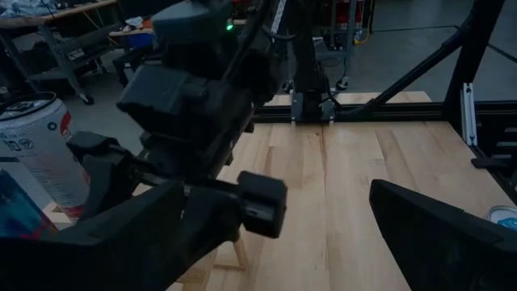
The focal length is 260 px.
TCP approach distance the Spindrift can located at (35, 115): 12.8 cm
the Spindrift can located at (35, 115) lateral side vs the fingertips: Left
